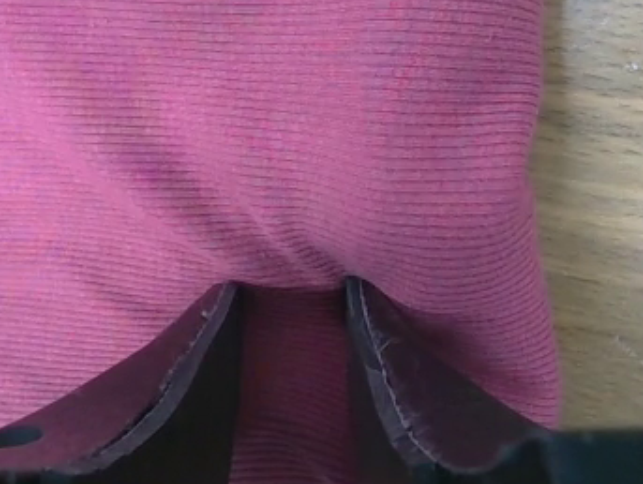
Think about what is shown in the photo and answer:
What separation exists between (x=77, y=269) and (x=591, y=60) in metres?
0.107

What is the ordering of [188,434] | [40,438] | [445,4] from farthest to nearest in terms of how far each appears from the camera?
1. [445,4]
2. [188,434]
3. [40,438]

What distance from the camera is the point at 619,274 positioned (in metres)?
0.135

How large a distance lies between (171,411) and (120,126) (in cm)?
7.3

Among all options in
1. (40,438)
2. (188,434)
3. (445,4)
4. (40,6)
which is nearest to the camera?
(40,438)

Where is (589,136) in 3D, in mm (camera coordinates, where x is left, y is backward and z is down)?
(-48, -131, -19)

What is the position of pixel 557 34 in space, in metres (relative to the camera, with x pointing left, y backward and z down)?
(-0.042, -0.129, -0.036)

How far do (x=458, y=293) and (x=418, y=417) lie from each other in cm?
4.9

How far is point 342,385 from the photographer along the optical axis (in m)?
0.147

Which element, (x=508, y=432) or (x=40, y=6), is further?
(x=40, y=6)

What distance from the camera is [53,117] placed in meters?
0.143

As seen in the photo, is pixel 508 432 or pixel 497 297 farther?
pixel 497 297

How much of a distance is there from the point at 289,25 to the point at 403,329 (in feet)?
0.184

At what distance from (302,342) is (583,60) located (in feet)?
0.242

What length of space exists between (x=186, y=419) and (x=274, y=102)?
0.061 m

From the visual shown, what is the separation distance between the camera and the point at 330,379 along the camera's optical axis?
5.79 inches

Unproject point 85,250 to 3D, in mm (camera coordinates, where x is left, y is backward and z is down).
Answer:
(48, -152, 2)

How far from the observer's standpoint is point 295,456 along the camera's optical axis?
0.147 m

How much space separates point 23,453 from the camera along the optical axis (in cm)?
6.7

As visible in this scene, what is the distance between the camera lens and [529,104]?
122mm

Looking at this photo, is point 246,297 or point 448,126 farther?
point 246,297

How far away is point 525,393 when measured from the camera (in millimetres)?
135

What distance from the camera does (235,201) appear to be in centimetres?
14.0
